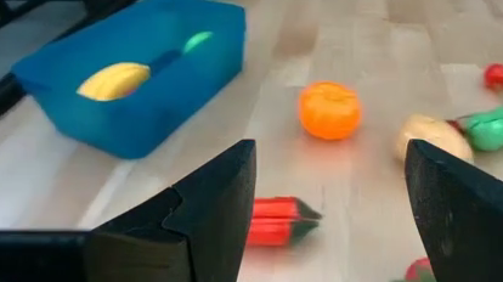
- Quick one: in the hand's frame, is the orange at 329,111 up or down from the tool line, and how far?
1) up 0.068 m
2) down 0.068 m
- 2
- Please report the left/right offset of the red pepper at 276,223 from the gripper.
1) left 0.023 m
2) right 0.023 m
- 1
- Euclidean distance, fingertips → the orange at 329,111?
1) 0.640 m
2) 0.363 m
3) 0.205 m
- 3
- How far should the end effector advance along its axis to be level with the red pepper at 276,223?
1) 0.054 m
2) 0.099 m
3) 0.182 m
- 2
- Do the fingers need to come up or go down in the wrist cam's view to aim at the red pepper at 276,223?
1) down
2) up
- 1
